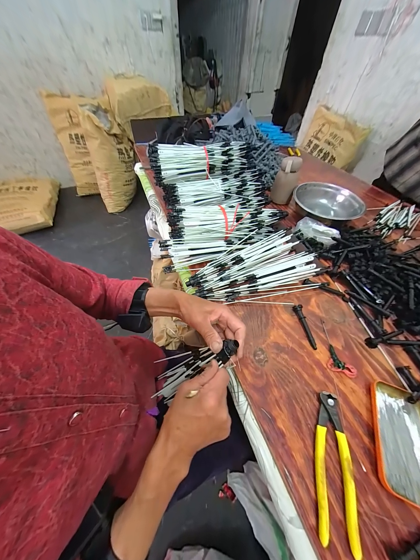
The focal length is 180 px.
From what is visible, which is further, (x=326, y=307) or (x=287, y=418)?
(x=326, y=307)

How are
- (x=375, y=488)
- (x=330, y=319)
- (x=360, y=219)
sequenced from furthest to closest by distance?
(x=360, y=219), (x=330, y=319), (x=375, y=488)

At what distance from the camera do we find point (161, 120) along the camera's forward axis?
1.049 m

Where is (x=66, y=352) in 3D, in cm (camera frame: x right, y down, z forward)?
(-15.5, 7.8, 19.6)

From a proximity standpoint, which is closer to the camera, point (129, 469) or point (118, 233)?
point (129, 469)

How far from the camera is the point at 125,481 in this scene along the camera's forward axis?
0.305 metres

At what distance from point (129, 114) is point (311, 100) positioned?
188.6 cm

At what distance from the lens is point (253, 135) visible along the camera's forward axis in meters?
0.842

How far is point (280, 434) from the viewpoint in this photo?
28.6cm

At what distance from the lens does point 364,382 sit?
0.335 meters

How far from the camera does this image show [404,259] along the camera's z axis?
1.655 feet

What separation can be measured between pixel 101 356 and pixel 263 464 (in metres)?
0.294

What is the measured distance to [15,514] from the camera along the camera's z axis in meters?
0.133

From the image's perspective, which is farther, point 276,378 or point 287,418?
point 276,378

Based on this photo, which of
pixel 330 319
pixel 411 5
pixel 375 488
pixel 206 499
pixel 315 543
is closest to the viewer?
pixel 315 543

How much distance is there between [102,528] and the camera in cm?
21.4

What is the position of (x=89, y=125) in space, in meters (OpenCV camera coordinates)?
(-1.111, -1.429, 1.676)

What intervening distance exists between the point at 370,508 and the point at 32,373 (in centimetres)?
43.8

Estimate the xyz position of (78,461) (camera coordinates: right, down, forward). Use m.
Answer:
(-0.127, 0.175, 0.176)

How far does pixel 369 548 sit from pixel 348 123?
7.890 ft

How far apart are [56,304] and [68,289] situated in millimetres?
77

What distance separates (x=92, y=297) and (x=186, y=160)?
48.1 centimetres

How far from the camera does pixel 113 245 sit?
1819mm
